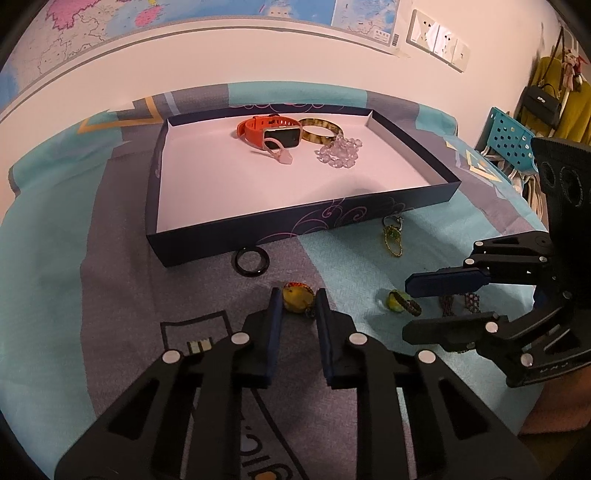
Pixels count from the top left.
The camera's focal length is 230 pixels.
Camera distance of the spot at (x=390, y=171) (centimeters)? Leave out the unit. 24.1
Camera distance of the spot at (x=252, y=167) (centimeters)? Leave out the unit. 20.3
Camera distance of the spot at (x=250, y=414) (centimeters)? Leave out the unit. 8.5
Camera distance of the spot at (x=418, y=164) (centimeters)? Leave out the unit. 25.6
